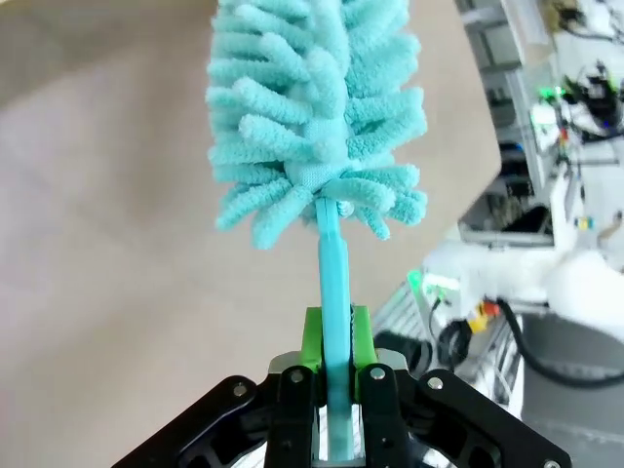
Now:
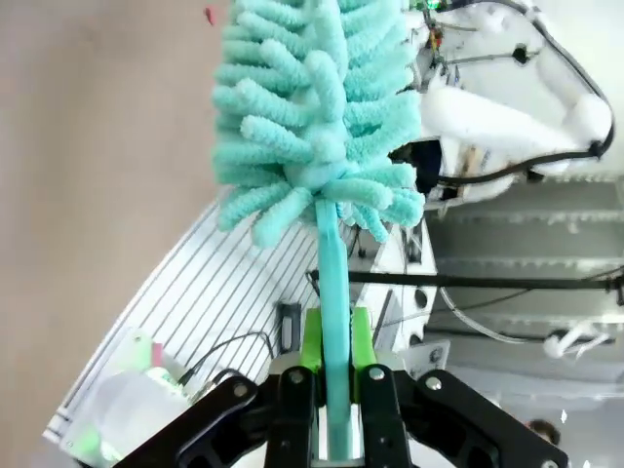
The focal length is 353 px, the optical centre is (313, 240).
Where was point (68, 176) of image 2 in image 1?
[83, 410]
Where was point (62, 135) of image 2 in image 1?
[71, 365]
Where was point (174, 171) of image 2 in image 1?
hidden
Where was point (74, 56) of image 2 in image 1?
[77, 259]
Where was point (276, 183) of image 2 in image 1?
moved
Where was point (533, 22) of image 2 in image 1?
out of view
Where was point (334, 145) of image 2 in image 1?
moved
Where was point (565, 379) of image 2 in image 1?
out of view
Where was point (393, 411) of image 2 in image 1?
on the gripper
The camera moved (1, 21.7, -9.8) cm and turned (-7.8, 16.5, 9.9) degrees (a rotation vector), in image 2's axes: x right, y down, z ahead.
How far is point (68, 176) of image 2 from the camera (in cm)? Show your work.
Same point in image 1: (83, 410)
Lens distortion: too large to triangulate
Depth ≈ 28.8 cm
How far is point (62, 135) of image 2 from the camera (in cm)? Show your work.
Same point in image 1: (71, 365)
Lens distortion: too large to triangulate
Depth ≈ 27.7 cm
